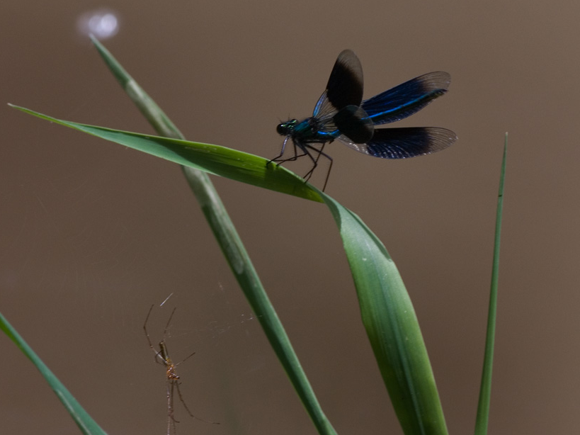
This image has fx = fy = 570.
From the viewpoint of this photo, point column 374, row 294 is 5.2 inches away.
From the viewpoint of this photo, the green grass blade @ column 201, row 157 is 5.3 inches away.
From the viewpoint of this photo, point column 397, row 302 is 5.2 inches away.
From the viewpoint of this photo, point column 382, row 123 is 6.5 inches away.
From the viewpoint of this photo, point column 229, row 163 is 5.5 inches away.
